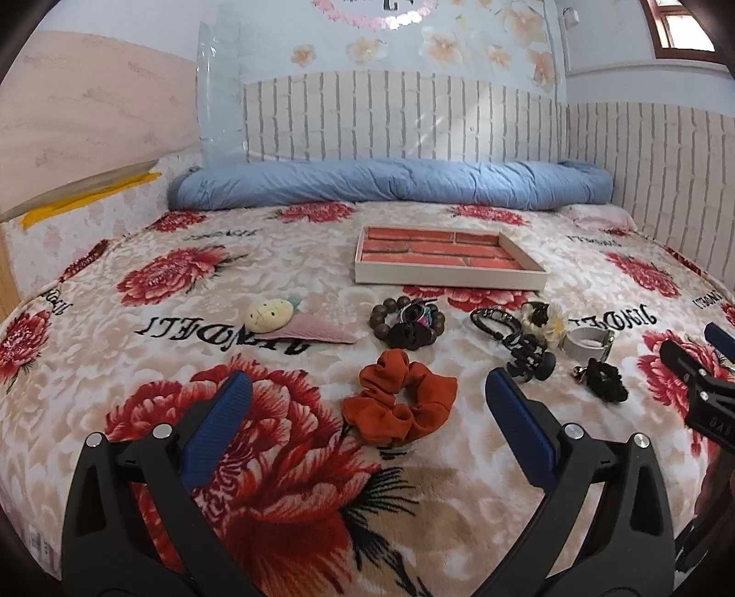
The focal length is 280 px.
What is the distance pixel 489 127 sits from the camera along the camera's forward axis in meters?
1.24

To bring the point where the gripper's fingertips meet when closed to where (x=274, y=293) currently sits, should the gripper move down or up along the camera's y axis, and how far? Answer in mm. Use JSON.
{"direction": "up", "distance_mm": 34}

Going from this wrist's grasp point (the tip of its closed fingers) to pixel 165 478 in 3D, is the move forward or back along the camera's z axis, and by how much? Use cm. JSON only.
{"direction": "back", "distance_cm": 8.7}

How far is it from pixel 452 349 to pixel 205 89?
166.2 cm

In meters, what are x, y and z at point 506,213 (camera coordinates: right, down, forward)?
(0.513, -0.290, 0.928)

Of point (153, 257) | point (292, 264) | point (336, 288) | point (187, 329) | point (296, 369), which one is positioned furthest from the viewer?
point (153, 257)

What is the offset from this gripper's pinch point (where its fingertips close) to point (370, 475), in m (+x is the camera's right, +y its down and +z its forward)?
(0.002, 0.095, 0.041)

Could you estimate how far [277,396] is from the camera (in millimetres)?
236

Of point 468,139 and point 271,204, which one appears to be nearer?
point 271,204

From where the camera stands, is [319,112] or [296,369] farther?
[319,112]

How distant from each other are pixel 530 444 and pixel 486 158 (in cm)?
159.2

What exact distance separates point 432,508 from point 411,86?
1558mm

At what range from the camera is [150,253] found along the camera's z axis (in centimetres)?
61.1

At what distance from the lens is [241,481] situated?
152mm

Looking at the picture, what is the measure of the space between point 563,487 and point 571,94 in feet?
6.40

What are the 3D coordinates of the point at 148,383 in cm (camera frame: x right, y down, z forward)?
(-23.7, 9.8, 22.7)

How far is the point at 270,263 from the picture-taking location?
0.51 m

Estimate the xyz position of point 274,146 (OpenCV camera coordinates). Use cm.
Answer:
(-48.5, -76.0, 128.1)

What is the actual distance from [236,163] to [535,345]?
61.04 inches

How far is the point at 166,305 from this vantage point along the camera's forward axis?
0.38m

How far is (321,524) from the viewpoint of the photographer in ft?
0.43

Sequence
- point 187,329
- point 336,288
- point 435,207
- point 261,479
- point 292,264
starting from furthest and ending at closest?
point 435,207 → point 292,264 → point 336,288 → point 187,329 → point 261,479

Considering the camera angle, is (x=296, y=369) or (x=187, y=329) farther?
(x=187, y=329)

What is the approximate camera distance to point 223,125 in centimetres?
118.1

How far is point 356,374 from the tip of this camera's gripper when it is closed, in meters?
0.15

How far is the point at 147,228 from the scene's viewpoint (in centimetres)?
79.7

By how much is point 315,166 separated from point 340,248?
0.63 metres
